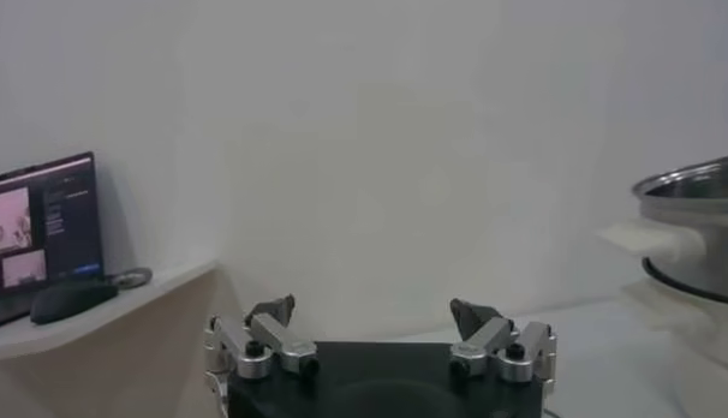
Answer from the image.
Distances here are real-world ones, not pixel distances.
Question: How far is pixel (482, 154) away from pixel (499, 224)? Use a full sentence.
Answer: Pixel (482, 154) and pixel (499, 224) are 4.7 inches apart.

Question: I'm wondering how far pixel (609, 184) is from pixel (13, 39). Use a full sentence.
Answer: Taking depth into account, pixel (13, 39) and pixel (609, 184) are 44.9 inches apart.

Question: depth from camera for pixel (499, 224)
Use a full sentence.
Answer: Pixel (499, 224) appears at a camera distance of 26.3 inches.

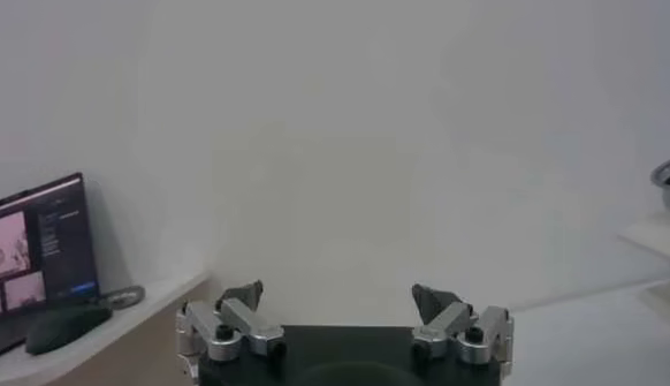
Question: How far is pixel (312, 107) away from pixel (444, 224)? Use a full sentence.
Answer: Pixel (312, 107) and pixel (444, 224) are 11.7 inches apart.

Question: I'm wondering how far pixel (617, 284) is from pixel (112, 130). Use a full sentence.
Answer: Taking depth into account, pixel (112, 130) and pixel (617, 284) are 36.5 inches apart.

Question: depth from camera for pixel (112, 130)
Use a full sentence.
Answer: Pixel (112, 130) appears at a camera distance of 28.6 inches.

